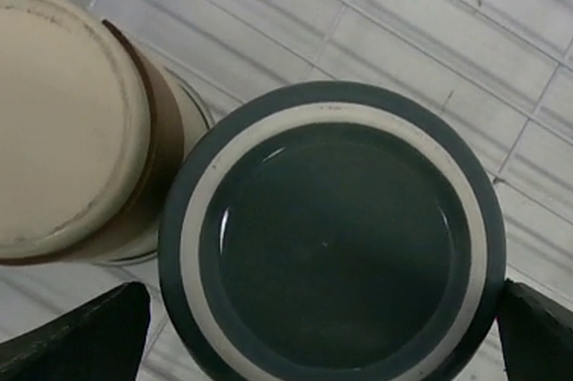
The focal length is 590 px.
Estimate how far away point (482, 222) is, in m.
0.14
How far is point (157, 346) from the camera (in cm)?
26.5
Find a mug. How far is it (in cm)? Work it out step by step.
Location: (332, 240)
Endpoints: (198, 146), (451, 380)
Apparent span = √((451 − 198)² + (380 − 146)²) = 345 px
True span ≈ 8.2 cm
Depth = focal length × true span / apparent span = 590 × 8.2 / 345 = 14.0 cm
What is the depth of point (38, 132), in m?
0.14
